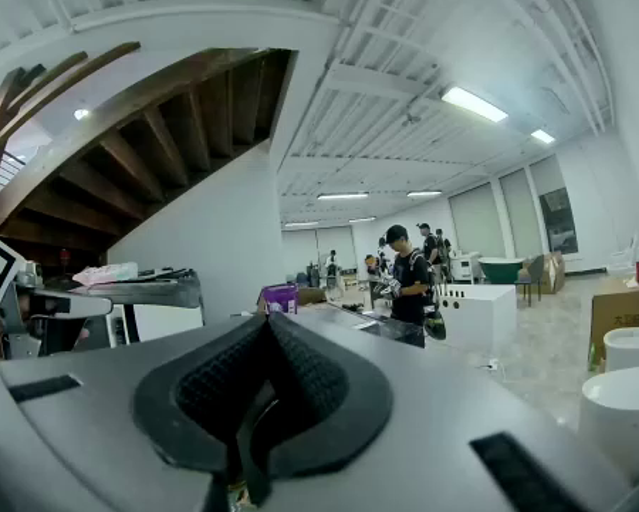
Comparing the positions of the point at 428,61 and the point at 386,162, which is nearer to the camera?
the point at 428,61

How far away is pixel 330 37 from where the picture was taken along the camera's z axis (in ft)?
2.92

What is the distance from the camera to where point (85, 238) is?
1.16 meters

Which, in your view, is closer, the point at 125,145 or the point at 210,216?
the point at 125,145

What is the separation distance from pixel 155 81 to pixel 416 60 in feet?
6.70

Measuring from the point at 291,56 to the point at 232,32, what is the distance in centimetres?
49.1

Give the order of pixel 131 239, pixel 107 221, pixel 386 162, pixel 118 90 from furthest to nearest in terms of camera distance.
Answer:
pixel 386 162 > pixel 131 239 > pixel 107 221 > pixel 118 90

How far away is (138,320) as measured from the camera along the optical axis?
627 mm

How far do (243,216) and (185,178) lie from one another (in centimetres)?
69.0

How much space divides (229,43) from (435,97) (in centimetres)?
187.4

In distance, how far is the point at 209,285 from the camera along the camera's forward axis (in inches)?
74.13

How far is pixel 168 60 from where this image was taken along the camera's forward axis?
0.65 metres

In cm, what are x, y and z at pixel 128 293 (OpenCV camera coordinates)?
(-71.6, 18.3, 63.4)

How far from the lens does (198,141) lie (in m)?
1.29

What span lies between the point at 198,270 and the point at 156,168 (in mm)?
1011

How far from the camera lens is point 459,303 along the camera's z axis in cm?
294.6

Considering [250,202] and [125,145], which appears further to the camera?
[250,202]

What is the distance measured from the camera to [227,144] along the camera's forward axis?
1658mm

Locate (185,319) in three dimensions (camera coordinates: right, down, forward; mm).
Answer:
(-525, 279, 764)

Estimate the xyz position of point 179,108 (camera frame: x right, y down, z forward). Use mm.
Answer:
(-808, -863, 900)

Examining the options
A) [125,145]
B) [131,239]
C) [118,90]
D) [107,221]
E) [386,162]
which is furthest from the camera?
[386,162]

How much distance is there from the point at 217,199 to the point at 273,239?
70.8 cm

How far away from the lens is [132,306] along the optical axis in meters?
0.62
